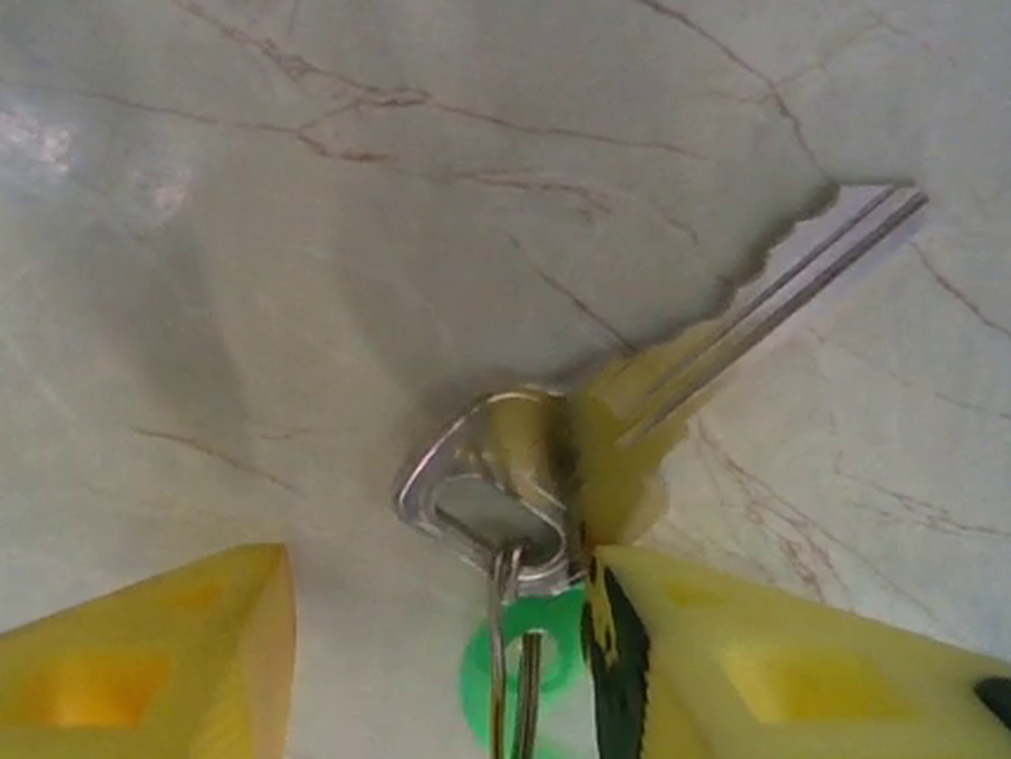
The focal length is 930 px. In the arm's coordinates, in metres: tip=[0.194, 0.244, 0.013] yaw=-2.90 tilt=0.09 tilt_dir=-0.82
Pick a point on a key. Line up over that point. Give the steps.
Key: at (753, 301)
Going straight down, the gripper lands at: (440, 571)
Gap right in the image ≈ 0.028 m
Gap up in the image ≈ 0.032 m
Image right, in the arm's axes = (cos(yaw), sin(yaw)) = (cos(-2.90), sin(-2.90)) = (-0.971, -0.239)
Image up, in the arm's axes = (-sin(yaw), cos(yaw)) = (0.239, -0.971)
Move = gap right × image right + gap up × image up = 0.028 × (-0.971, -0.239) + 0.032 × (0.239, -0.971) = (-0.020, -0.038) m
Target = tip + move = (0.194, 0.244) + (-0.020, -0.038) = (0.174, 0.206) m
Distance to move = √((-0.020)² + (-0.038)²) = 0.043 m
Lined up already (within 0.02 m)? 0.043 ≥ 0.02, so no
